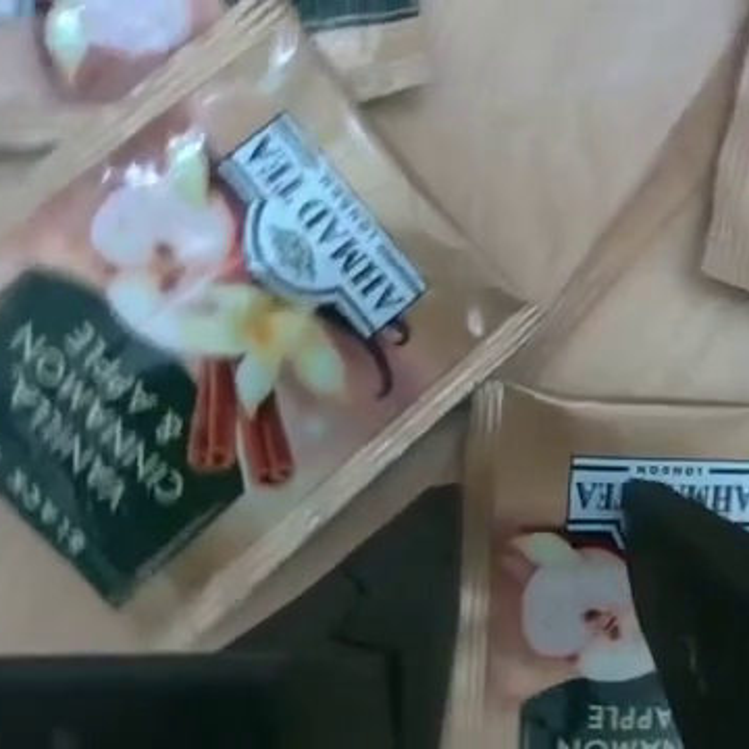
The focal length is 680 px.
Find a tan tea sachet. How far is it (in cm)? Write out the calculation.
Location: (192, 329)
Endpoints: (42, 162), (331, 515)
Size in pixels = √((331 − 42)² + (515 − 162)²) = 456 px
Real size ≈ 4.8 cm
Depth = focal length × real size ÷ size in pixels = 680 × 4.8 ÷ 456 = 7.2 cm
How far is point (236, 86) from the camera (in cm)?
7.1
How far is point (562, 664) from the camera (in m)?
0.083
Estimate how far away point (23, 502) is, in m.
0.068
